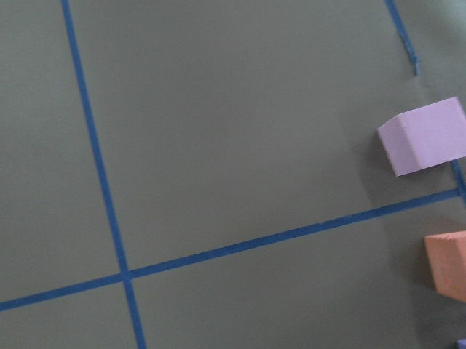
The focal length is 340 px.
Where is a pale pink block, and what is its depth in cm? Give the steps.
Position in the image: (424, 137)
Edges: (417, 109), (434, 164)
Size in the image = sqrt((434 - 417)^2 + (164 - 109)^2) = 58 px
Physical size ≈ 5.8 cm
Distance = focal length * physical size / size in the image = 340 * 5.8 / 58 = 34.0 cm
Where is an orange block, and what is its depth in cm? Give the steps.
Position in the image: (445, 247)
Edges: (445, 233), (445, 295)
Size in the image = 295 - 233 = 62 px
Physical size ≈ 6.7 cm
Distance = focal length * physical size / size in the image = 340 * 6.7 / 62 = 36.7 cm
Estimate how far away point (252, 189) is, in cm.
39.4
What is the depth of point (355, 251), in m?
0.378
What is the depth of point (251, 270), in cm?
38.2
